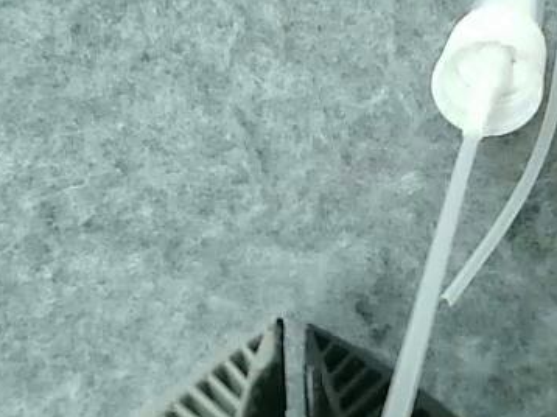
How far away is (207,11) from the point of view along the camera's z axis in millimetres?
173

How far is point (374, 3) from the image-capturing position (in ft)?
0.553

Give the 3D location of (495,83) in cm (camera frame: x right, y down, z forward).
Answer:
(4.1, -2.4, 13.3)

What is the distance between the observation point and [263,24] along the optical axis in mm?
170

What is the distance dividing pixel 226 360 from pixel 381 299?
1.58 inches

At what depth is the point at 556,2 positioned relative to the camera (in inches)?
6.44

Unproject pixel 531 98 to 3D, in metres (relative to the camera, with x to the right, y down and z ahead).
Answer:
(0.050, -0.022, 0.137)

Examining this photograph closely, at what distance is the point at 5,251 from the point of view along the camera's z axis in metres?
0.159

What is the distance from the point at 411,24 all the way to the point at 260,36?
35 millimetres

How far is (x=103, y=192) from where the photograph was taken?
161mm

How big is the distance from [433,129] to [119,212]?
0.072 meters

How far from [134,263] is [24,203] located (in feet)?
0.094

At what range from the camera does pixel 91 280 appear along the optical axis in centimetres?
15.5

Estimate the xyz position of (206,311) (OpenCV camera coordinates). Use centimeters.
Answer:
(-1.5, 2.2, 14.9)

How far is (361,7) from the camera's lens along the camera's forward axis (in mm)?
169

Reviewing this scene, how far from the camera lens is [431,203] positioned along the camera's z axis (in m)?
0.151

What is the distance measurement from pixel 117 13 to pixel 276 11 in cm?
3.7
